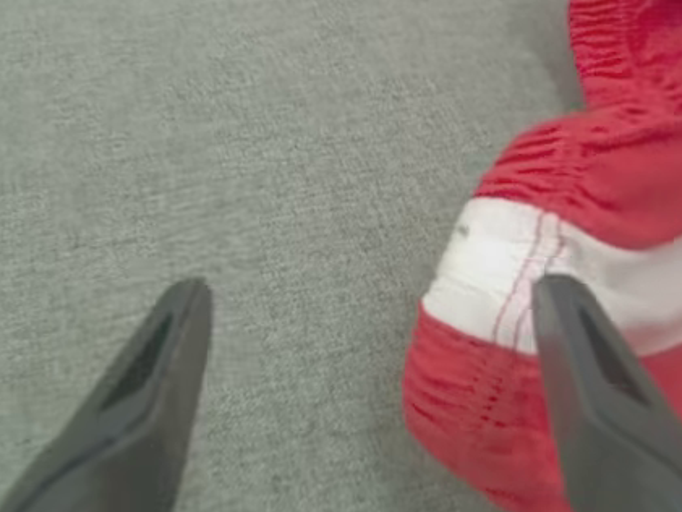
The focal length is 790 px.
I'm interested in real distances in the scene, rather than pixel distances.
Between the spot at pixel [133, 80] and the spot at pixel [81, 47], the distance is 2.6 cm.
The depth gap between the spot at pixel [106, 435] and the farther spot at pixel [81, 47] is 16.3 cm.
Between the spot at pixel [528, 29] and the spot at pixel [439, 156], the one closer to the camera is the spot at pixel [439, 156].
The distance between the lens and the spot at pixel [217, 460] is 15.5 cm.
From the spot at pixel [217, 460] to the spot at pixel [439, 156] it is 10.0 cm.
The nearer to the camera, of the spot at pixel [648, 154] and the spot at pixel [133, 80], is the spot at pixel [648, 154].
